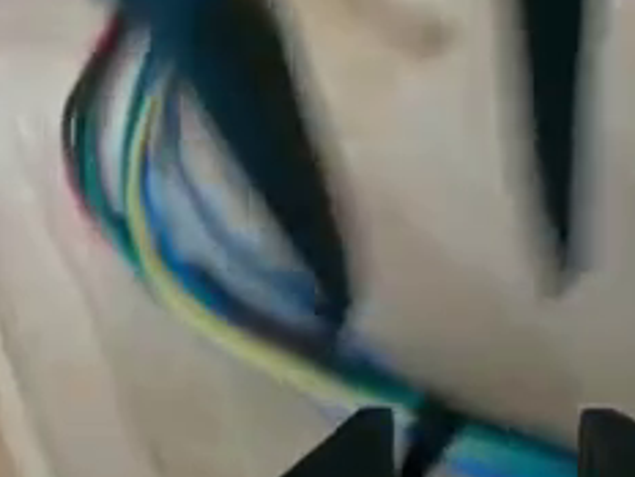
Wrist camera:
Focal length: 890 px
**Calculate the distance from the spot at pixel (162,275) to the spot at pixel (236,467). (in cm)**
5.8 centimeters

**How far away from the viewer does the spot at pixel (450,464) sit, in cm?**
15.0 centimeters

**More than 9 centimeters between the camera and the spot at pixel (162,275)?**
yes

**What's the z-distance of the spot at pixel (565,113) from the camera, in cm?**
13.6 centimeters

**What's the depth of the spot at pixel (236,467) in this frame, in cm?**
16.2 centimeters

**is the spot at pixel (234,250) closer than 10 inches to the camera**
yes

